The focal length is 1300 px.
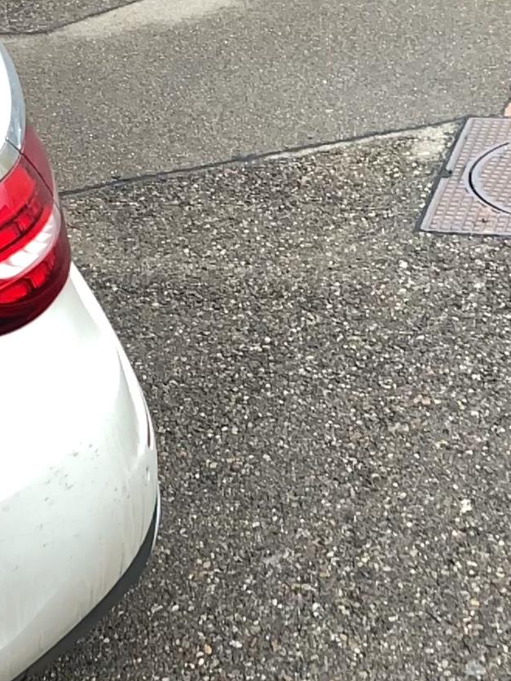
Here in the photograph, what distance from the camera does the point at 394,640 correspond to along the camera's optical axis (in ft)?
6.81

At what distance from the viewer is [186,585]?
224 centimetres

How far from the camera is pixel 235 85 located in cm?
432

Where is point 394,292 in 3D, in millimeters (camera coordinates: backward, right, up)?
(-3067, 329, 114)

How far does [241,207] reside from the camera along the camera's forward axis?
3.55m

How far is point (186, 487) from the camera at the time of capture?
2.47 m

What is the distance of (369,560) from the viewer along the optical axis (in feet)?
7.37

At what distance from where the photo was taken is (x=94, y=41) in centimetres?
472

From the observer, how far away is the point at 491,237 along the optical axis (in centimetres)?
328

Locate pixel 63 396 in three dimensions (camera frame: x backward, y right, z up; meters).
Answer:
(-1.53, -0.22, -0.06)

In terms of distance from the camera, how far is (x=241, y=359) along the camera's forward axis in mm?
2849

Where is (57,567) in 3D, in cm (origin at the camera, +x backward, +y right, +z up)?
(-159, -24, -27)
